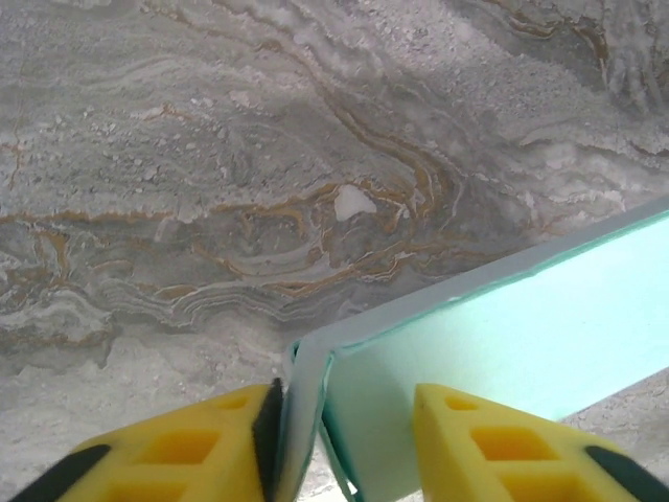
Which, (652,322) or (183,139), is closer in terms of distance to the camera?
(652,322)

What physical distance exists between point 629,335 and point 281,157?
0.159 m

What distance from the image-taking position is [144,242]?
18.4 centimetres

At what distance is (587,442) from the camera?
0.064 metres

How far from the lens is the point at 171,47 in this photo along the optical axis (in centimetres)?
19.8

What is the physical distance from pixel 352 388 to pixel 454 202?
0.519ft

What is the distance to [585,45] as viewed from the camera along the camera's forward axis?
0.259 metres

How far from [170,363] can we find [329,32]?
18.5 centimetres

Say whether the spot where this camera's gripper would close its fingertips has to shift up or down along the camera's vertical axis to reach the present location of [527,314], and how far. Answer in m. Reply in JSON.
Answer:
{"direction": "up", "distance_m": 0.019}

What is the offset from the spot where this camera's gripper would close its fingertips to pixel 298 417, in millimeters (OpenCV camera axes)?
(-10, -1, -10)

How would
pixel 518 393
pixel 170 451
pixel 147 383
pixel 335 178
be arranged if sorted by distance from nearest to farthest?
1. pixel 170 451
2. pixel 518 393
3. pixel 147 383
4. pixel 335 178

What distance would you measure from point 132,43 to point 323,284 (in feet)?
0.485

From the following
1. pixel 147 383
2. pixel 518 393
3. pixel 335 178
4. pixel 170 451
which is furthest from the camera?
pixel 335 178

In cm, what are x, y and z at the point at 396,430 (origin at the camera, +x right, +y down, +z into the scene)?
(1.3, 4.1, 9.3)

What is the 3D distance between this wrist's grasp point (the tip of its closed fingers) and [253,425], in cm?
2.7

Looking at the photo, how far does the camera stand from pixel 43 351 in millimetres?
169

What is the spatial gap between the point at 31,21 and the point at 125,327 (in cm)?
14.6

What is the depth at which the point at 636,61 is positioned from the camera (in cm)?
26.7

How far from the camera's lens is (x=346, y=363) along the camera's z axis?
8.6cm

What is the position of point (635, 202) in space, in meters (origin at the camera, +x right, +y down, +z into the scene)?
(0.183, -0.031, 0.251)

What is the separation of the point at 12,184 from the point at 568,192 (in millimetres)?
284

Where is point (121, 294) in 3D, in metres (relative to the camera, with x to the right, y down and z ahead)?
(-0.096, 0.019, 0.179)

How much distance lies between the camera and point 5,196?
0.570 ft

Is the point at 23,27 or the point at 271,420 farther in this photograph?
the point at 23,27

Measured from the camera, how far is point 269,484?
3.32 inches

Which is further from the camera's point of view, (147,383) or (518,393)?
(147,383)

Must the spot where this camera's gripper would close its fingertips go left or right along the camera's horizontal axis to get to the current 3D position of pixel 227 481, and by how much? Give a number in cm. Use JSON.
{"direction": "left", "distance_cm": 1.8}
